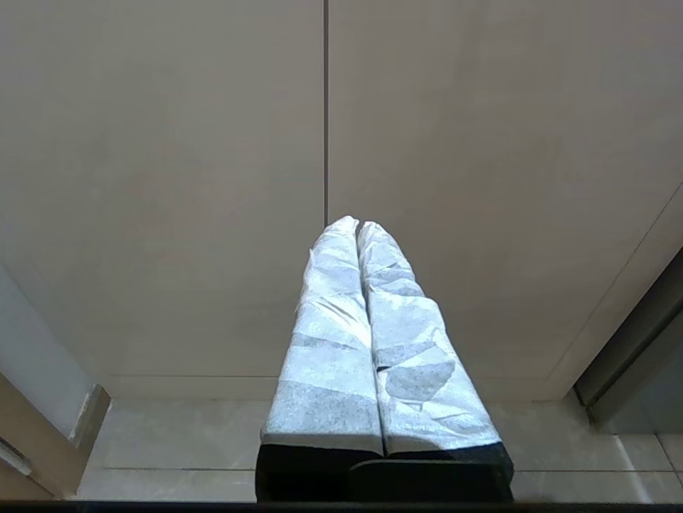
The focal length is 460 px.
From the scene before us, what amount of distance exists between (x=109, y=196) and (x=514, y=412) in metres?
0.919

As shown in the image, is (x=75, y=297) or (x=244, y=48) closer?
(x=244, y=48)

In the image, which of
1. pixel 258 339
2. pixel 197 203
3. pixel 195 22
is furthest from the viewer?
pixel 258 339

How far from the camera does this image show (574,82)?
0.491 meters

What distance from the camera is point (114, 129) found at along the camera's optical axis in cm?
50.4

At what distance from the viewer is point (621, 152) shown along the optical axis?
556mm

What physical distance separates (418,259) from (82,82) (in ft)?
1.541

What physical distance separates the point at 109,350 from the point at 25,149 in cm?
44.2

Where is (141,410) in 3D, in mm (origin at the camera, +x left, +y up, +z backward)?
(449, -346, -1012)

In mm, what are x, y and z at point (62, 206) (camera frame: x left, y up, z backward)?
(363, 64, -581)

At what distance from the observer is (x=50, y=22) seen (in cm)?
41.9

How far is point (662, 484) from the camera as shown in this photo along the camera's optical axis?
0.934 m

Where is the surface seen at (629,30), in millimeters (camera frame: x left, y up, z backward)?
(-272, 213, -454)

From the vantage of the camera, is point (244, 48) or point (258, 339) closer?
point (244, 48)

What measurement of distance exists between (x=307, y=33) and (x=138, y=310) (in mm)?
526

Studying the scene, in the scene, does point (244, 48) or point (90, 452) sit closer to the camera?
point (244, 48)

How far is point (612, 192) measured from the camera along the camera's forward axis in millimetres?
598

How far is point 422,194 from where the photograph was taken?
59.4 cm

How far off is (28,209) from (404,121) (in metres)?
0.490

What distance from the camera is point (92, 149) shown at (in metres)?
0.522

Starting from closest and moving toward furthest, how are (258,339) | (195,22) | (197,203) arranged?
(195,22) < (197,203) < (258,339)

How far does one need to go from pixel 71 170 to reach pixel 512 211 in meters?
0.555

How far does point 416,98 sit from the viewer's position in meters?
0.497
